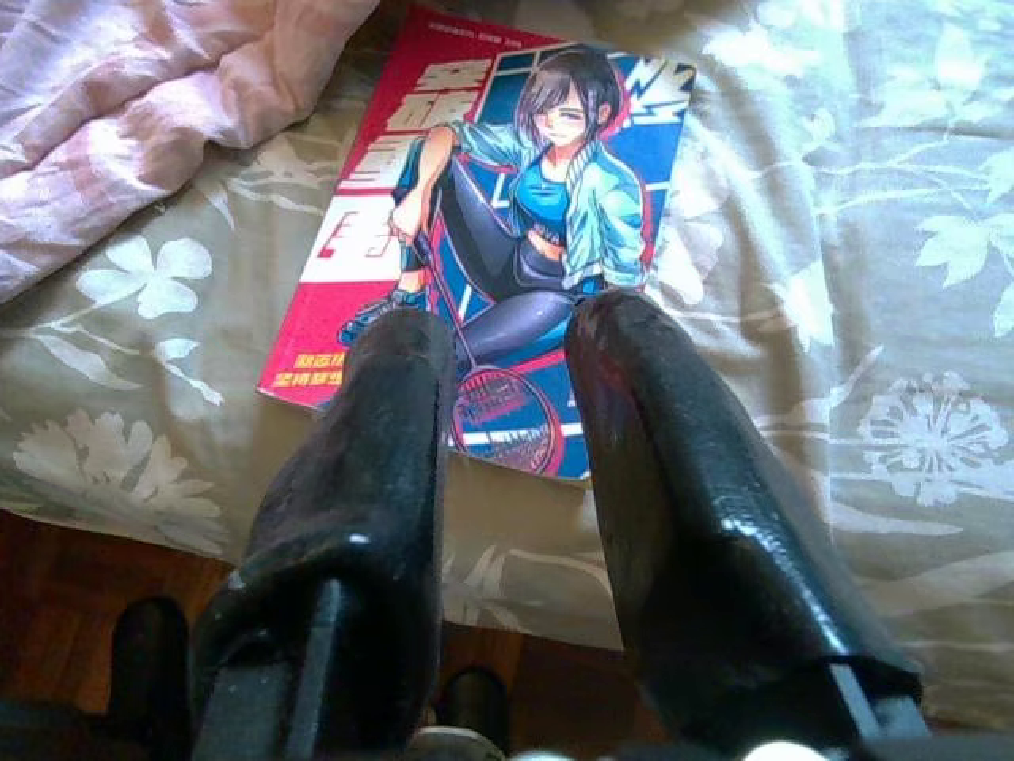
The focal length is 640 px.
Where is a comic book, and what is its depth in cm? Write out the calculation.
Position in the image: (501, 191)
Edges: (336, 188), (644, 279)
Span in the image = sqrt((644 - 336)^2 + (279 - 188)^2) = 321 px
Actual span: about 14.5 cm
Distance from the camera = focal length * actual span / span in the image = 640 * 14.5 / 321 = 28.9 cm
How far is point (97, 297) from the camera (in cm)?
28.4
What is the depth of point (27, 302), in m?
0.282
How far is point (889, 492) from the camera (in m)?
0.267
